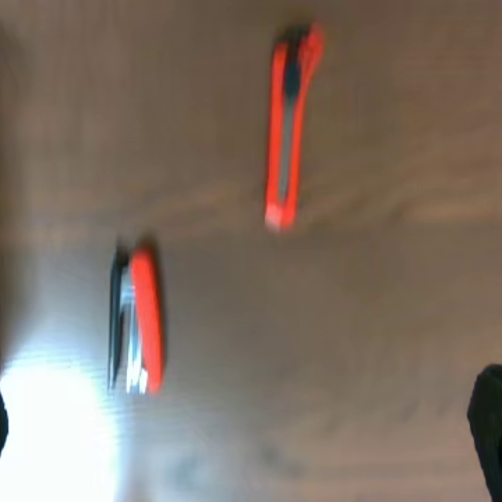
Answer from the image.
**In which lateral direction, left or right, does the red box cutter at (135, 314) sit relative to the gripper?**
Left.

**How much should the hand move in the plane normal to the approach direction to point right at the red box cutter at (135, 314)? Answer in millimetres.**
Left: 64 millimetres and down: 111 millimetres.

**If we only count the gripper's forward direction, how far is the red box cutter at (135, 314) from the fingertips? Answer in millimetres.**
Approximately 211 millimetres.

